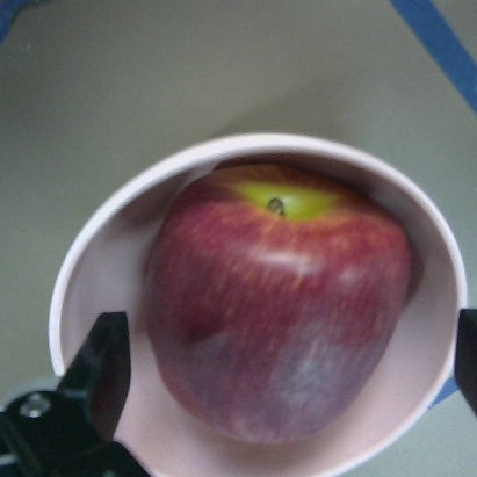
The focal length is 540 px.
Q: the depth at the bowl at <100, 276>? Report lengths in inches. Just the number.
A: 6.8
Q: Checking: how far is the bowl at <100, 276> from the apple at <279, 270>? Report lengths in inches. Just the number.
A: 2.5
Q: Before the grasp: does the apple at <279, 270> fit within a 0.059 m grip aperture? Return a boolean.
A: false
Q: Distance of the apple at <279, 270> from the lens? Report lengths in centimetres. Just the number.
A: 14.4
